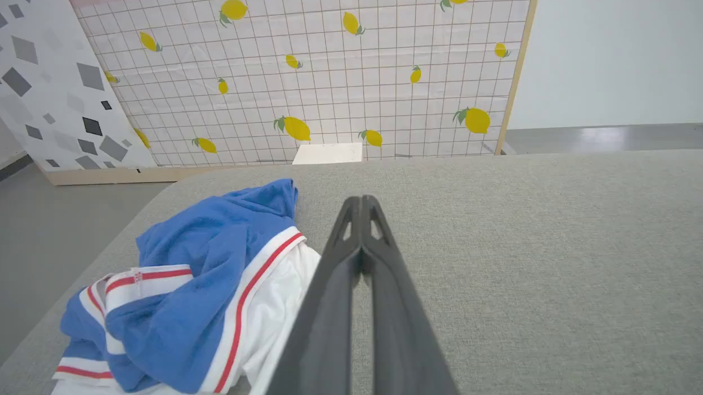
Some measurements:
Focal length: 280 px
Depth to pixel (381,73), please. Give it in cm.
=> 79.9
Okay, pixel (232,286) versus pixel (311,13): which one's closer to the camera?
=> pixel (232,286)
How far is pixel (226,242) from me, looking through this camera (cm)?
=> 21.3
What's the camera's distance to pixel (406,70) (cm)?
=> 78.8
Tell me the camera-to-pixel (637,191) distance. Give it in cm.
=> 31.9
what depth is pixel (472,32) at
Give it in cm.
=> 72.0
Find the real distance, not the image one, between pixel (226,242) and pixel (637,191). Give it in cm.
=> 45.8
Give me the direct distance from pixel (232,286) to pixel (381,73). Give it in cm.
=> 76.5
